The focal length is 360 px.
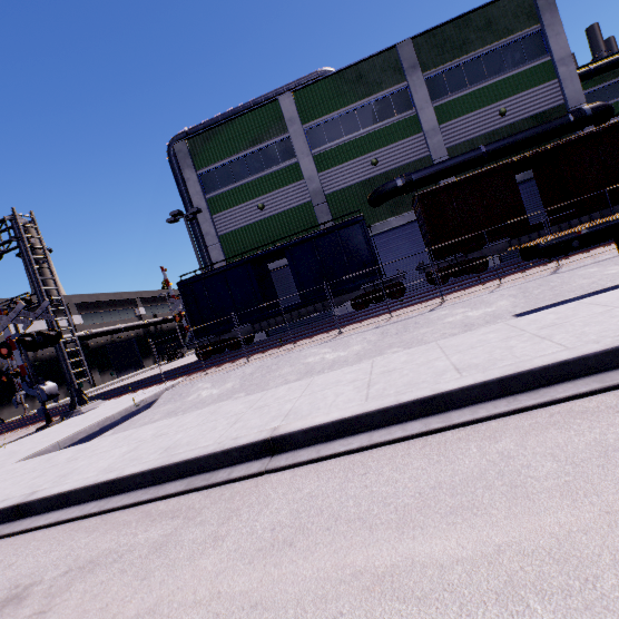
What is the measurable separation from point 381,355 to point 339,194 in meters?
16.4

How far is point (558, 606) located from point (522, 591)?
162 mm

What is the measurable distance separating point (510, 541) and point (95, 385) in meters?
47.5

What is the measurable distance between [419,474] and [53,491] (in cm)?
534

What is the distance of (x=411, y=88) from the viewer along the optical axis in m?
21.6

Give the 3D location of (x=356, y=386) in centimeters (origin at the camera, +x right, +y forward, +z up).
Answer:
(75, 550, -119)

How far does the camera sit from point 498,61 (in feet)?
67.9

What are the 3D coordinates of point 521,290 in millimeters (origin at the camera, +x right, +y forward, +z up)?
(6774, 10997, 628)

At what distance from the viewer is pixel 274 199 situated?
2425cm

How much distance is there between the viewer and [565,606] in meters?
1.63

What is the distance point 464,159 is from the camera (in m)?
20.0

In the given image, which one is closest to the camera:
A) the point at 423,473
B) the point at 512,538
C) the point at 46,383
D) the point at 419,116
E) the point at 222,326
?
the point at 512,538

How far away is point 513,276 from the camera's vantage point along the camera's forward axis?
43.1 feet

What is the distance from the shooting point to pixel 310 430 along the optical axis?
4423 mm

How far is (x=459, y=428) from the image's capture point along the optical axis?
144 inches

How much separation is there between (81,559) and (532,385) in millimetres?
5035

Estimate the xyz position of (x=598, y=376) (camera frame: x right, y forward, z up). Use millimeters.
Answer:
(2988, 3533, -693)

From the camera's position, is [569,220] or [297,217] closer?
[569,220]

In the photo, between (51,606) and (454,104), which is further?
(454,104)

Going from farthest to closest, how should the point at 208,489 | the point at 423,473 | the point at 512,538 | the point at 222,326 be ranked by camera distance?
the point at 222,326 → the point at 208,489 → the point at 423,473 → the point at 512,538

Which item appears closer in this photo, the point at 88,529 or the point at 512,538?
the point at 512,538

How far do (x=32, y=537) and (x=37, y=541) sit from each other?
278 mm

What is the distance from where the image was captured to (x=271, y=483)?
3907mm
